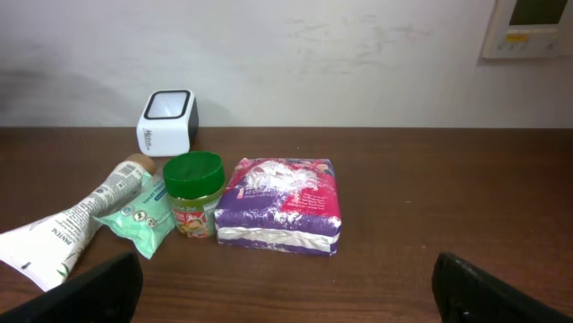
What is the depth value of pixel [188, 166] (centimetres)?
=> Close to 32.2 centimetres.
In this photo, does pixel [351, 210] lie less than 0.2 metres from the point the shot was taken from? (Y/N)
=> N
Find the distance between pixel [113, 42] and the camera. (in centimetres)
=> That's 56.7 centimetres.
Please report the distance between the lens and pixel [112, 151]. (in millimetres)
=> Pixel [112, 151] sits about 547 millimetres away.
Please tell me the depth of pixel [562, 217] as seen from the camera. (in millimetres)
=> Pixel [562, 217] sits about 365 millimetres away.
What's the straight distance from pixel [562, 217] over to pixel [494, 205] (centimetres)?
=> I'd say 7.4 centimetres.
